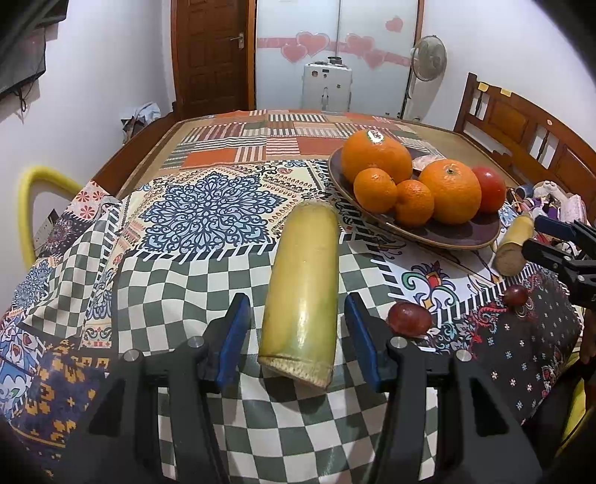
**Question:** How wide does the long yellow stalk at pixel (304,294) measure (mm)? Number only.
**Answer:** 35

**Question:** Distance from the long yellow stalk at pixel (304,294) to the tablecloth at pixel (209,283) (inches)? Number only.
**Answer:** 2.9

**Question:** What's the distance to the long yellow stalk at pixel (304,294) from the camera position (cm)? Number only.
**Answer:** 10.4

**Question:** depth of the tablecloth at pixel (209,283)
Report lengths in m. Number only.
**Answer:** 0.144

